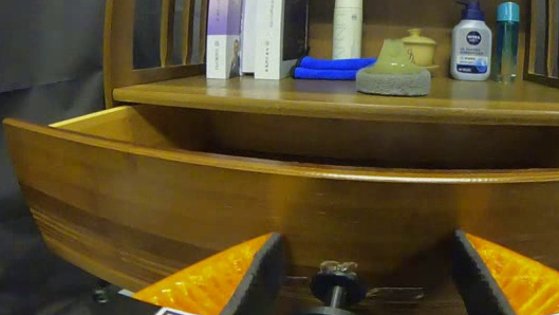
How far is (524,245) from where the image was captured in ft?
0.426

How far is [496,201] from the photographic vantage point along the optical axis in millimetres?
126

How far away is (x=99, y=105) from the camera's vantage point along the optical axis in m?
0.841

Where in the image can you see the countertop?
[537,106]

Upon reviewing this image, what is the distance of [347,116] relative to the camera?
25.7 cm

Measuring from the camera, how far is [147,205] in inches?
7.08

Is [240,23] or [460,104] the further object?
[240,23]

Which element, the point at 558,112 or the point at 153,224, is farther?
the point at 558,112

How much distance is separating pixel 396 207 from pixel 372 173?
0.020 meters

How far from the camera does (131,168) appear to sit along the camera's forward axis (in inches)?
6.86

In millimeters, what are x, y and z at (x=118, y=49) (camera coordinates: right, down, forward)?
(-180, -119, 327)

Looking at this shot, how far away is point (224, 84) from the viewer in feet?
1.248

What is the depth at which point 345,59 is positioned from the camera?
428 millimetres

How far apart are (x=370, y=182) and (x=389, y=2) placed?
506mm

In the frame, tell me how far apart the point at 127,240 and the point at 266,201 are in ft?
0.356

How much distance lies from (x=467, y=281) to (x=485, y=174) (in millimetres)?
53

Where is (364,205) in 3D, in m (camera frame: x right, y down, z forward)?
(0.035, 0.024, 0.143)

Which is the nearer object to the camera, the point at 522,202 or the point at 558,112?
the point at 522,202
